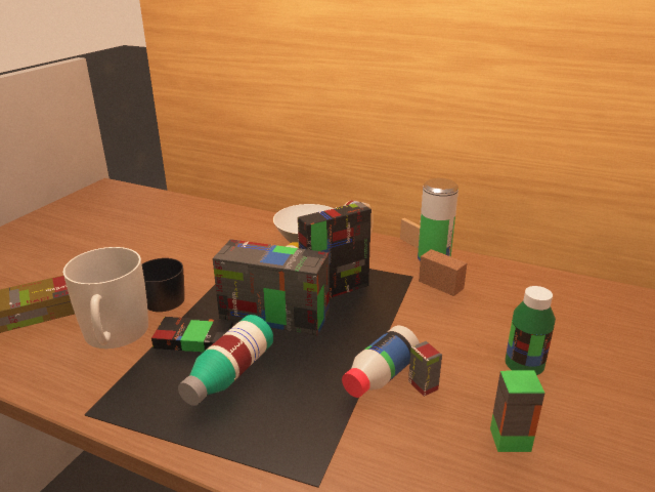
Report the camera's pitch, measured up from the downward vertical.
62 degrees.
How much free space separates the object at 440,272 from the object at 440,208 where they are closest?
2.0 centimetres.
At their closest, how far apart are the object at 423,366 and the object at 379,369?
0.6 centimetres.
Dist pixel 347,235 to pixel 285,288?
12.6 centimetres.
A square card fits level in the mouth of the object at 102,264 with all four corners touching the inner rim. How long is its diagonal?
8.9 centimetres.
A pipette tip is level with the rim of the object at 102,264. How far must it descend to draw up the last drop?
9.8 centimetres.
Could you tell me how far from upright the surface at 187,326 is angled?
90 degrees.
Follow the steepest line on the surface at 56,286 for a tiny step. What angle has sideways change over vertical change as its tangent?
90 degrees.
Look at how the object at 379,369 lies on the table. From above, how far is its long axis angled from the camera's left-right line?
49 degrees.
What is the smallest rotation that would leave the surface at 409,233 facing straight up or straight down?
90 degrees.
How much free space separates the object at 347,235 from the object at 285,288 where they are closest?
1.0 centimetres.
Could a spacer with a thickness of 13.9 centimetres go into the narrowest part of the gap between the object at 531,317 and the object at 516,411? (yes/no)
No.
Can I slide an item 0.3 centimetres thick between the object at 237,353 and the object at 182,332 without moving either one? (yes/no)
Yes.
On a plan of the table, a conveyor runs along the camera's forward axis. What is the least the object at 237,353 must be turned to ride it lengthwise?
30 degrees.
